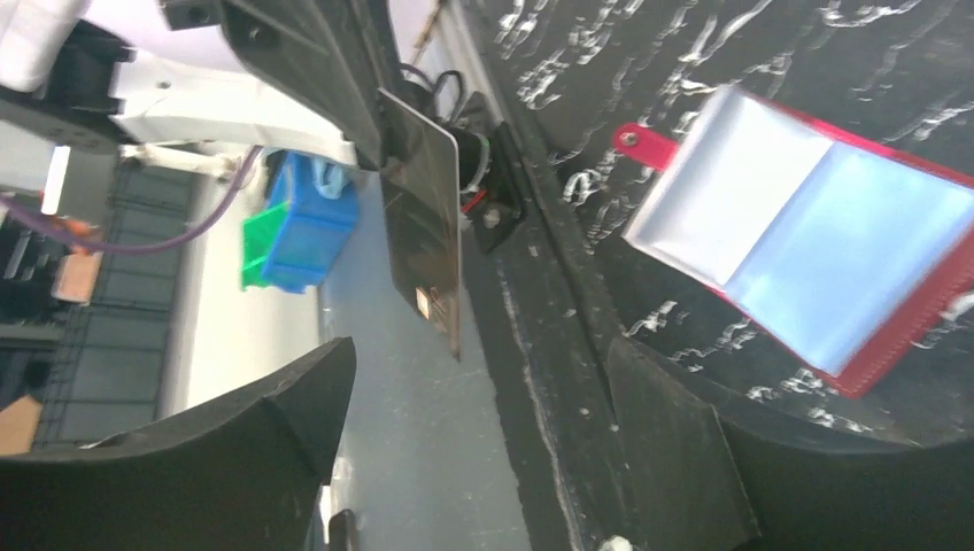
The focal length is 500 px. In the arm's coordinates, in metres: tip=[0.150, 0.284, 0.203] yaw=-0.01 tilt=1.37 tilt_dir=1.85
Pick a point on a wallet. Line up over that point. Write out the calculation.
Wallet: pixel (803, 217)
Where the gripper would land: (781, 388)
Offset right in the image ≈ 0.034 m
Offset up in the image ≈ 0.082 m
Image right, in the arm's axes = (cos(yaw), sin(yaw)) = (cos(-0.01), sin(-0.01)) = (1.000, -0.010)
Image up, in the arm's axes = (-sin(yaw), cos(yaw)) = (0.010, 1.000)
Move = offset right * image right + offset up * image up = 0.034 * (1.000, -0.010) + 0.082 * (0.010, 1.000) = (0.035, 0.082) m
New position = tip + move = (0.150, 0.284) + (0.035, 0.082) = (0.185, 0.366) m
Length of the move = sqrt(0.035^2 + 0.082^2) = 0.089 m
Lined up to begin with (within 0.02 m)? 0.089 >= 0.02, so no
